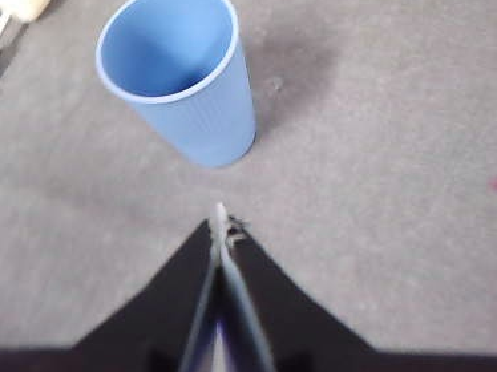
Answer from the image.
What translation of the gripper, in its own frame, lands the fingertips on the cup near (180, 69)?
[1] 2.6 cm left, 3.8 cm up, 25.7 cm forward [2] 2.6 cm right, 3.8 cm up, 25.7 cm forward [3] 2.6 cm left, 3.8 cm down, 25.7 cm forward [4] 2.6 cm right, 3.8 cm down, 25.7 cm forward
[3]
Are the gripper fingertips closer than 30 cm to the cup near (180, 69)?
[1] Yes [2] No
[1]
